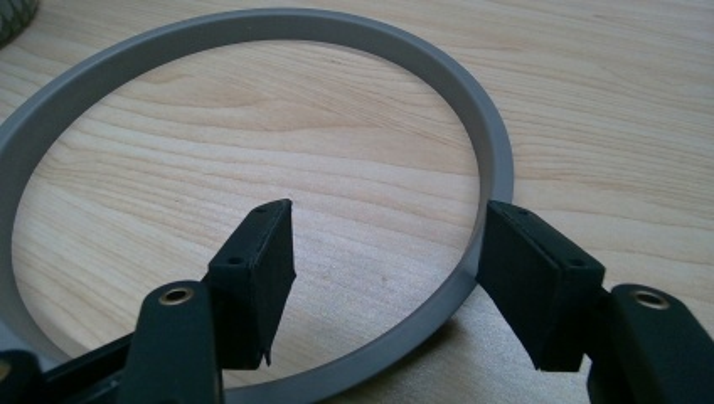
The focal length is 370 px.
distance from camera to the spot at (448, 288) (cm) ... 10.4
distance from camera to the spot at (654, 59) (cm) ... 20.7
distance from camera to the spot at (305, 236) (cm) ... 13.6
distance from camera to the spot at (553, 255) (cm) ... 6.9
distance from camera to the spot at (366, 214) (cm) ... 14.2
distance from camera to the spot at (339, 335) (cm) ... 11.4
